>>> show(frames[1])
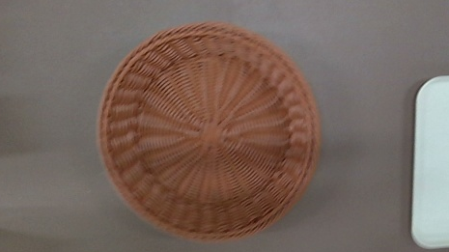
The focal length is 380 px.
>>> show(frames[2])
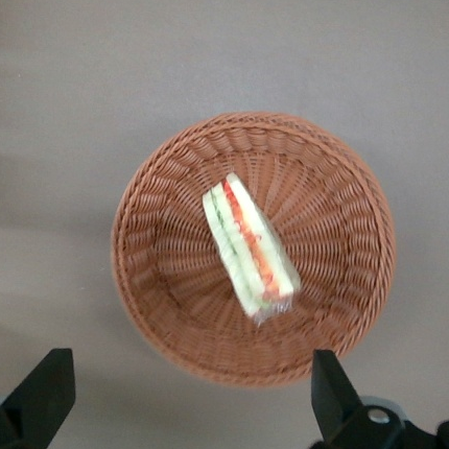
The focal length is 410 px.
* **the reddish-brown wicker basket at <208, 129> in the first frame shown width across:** 28.8 cm
